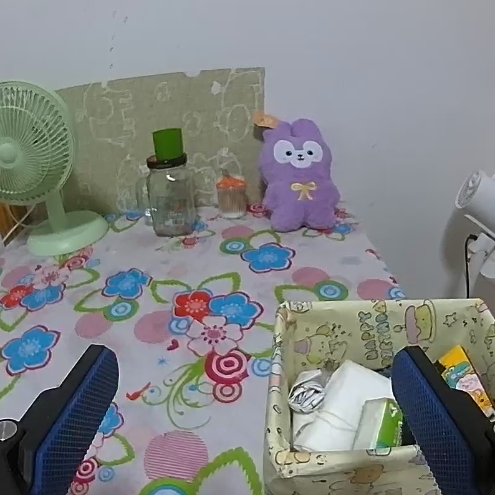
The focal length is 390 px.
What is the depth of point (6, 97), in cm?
46.6
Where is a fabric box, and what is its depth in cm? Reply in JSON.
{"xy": [401, 493], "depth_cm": 21.2}
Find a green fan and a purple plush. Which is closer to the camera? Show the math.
Green fan: at (24, 168), depth: about 52.1 cm
Purple plush: at (299, 174), depth: about 66.1 cm
Compare the depths: 52.1 < 66.1
Closer: green fan
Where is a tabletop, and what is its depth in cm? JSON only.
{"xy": [195, 456], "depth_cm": 29.4}
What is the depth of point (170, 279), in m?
0.552
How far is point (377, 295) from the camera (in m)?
0.496
